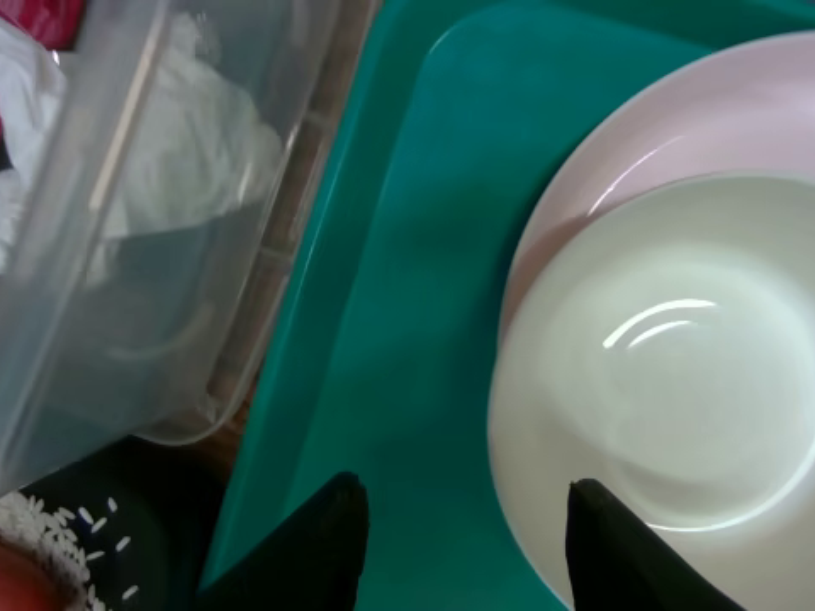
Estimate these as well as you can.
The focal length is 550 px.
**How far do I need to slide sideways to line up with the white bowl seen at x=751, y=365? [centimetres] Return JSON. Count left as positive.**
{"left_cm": -9.0}

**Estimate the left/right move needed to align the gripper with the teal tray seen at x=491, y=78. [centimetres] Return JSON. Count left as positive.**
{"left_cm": -0.8}

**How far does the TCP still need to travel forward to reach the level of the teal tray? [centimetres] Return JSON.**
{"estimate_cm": 12.7}

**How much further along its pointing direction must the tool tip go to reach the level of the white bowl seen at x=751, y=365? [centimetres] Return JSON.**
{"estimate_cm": 7.7}

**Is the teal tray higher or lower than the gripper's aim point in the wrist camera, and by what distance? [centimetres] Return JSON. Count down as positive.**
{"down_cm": -6.0}

